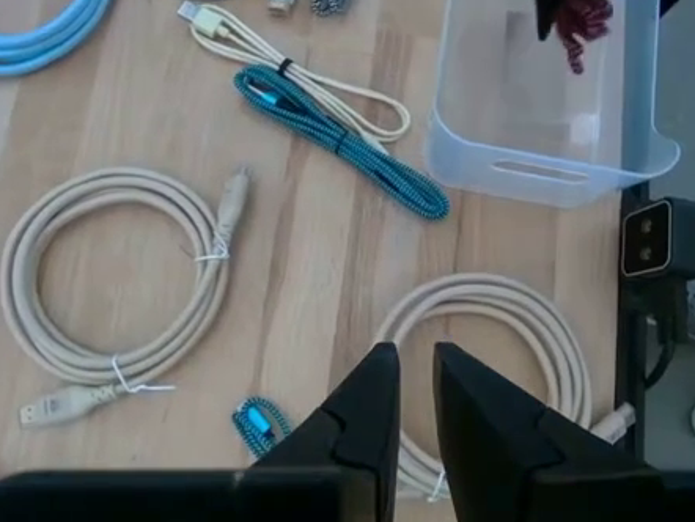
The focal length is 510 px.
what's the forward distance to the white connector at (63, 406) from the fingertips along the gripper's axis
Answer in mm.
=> The forward offset of the white connector at (63, 406) from the gripper's fingertips along the gripper's axis is 152 millimetres.
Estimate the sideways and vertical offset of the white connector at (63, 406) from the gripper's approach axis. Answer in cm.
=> Aligning the claw with the white connector at (63, 406) in the end effector's frame takes 18.6 centimetres left and 11.9 centimetres down.
